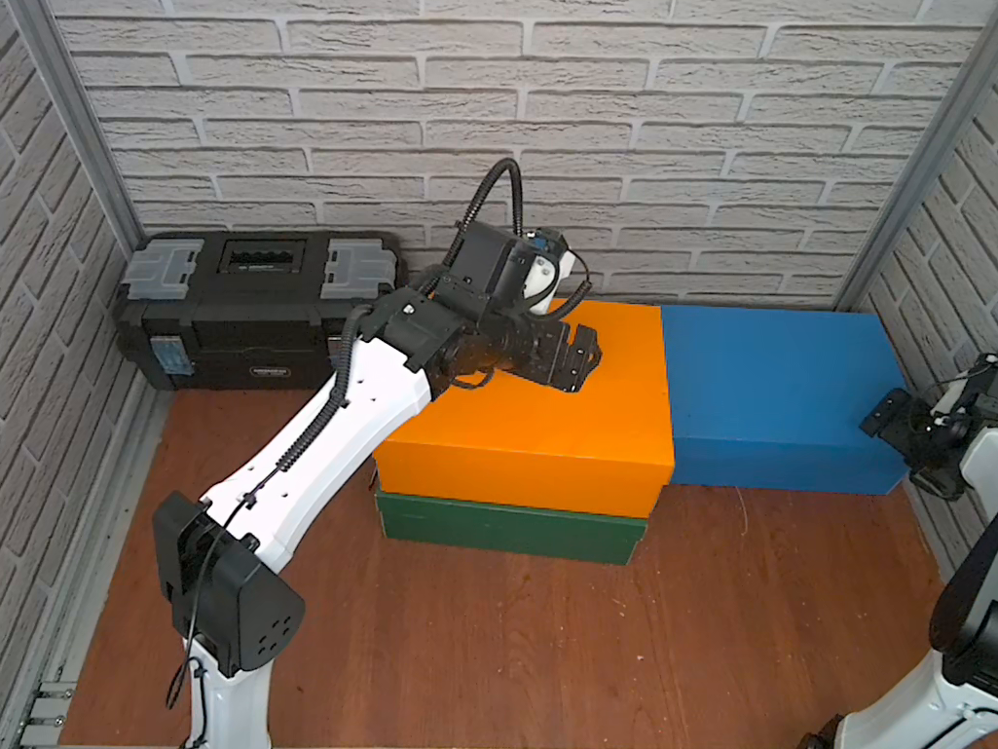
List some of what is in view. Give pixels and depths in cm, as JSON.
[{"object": "black plastic toolbox", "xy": [192, 310], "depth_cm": 99.0}, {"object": "green shoebox", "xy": [416, 518], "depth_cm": 89.6}]
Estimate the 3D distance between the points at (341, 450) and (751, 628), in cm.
64.5
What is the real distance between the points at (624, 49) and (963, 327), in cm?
59.3
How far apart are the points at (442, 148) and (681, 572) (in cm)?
68.1
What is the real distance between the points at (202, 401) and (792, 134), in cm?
96.8
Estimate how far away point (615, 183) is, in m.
1.081
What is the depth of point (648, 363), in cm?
84.3
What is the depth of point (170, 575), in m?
0.504
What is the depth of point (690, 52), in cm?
91.7
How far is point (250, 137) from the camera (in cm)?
101.7
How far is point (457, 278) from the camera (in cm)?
59.6
